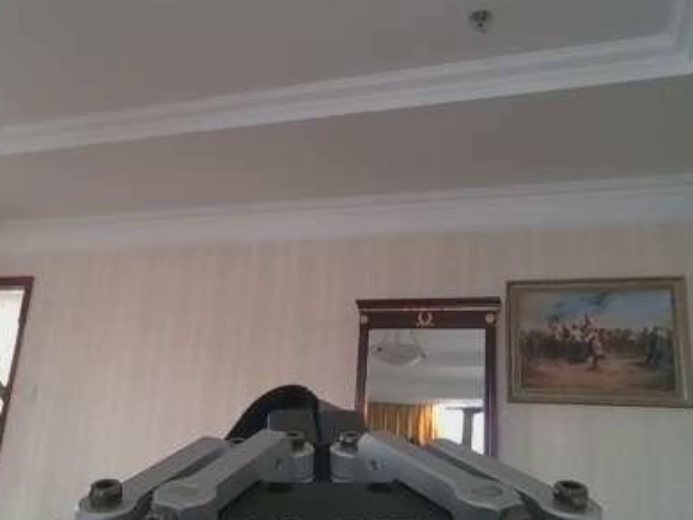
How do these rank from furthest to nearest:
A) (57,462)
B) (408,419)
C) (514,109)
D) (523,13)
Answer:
(57,462) → (408,419) → (514,109) → (523,13)

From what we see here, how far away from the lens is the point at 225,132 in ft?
10.683

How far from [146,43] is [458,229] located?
187.3 cm

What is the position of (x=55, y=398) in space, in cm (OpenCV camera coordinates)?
(-182.0, 86.9, 419.1)

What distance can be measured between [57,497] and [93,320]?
1.085 meters

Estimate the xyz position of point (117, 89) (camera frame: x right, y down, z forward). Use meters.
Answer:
(-1.062, -0.793, 3.141)

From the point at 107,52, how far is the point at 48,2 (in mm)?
344

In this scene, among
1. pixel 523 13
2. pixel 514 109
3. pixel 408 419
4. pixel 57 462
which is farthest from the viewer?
pixel 57 462

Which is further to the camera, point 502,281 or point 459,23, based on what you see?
point 502,281

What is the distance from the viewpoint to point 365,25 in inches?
104.63

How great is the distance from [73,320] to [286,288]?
1.472 meters

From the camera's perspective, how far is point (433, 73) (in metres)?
2.920

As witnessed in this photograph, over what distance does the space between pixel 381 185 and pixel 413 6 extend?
1332 millimetres

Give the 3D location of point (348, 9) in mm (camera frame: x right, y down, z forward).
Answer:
(4, -921, 2566)

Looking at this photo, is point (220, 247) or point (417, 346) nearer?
point (417, 346)

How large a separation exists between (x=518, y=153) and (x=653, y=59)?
76.5 cm

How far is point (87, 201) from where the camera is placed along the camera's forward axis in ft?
13.738

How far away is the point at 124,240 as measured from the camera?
440.3 cm

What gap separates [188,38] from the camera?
276.0cm

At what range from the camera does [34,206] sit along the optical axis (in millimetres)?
4338

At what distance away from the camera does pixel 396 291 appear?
3.777 metres

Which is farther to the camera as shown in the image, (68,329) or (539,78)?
(68,329)

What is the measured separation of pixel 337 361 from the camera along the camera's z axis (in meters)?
3.753
